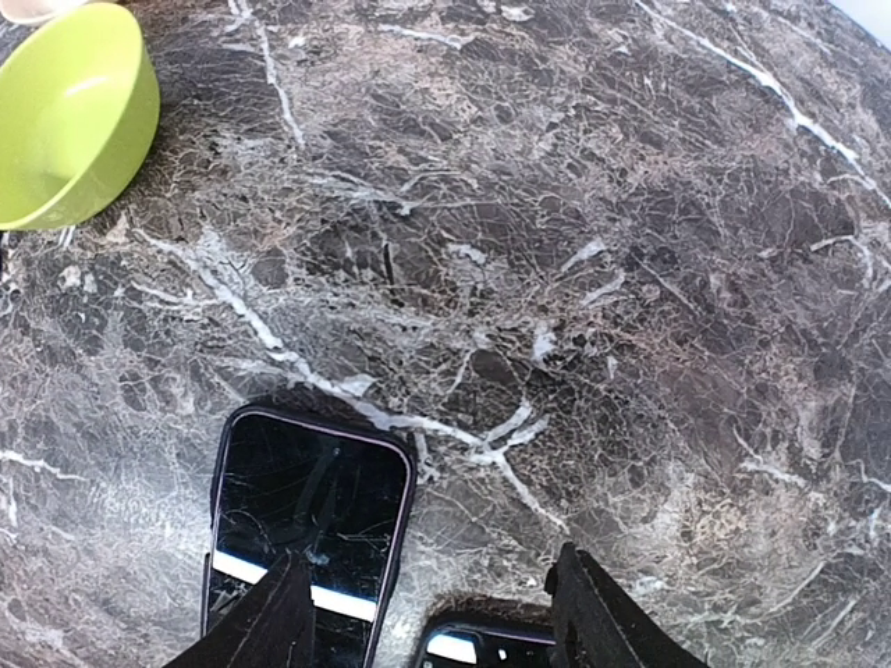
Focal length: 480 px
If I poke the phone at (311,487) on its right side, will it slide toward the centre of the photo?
no
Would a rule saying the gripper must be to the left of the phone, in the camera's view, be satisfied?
no
